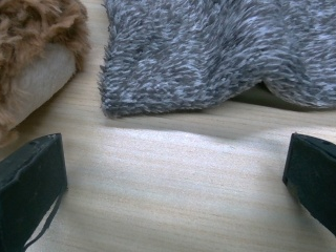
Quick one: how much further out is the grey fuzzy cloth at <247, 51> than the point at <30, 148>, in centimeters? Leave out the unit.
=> 2.3
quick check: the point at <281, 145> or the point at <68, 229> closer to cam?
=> point at <68, 229>
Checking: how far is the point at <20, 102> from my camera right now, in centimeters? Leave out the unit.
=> 8.7
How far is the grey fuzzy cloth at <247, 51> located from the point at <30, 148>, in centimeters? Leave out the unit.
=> 8.5
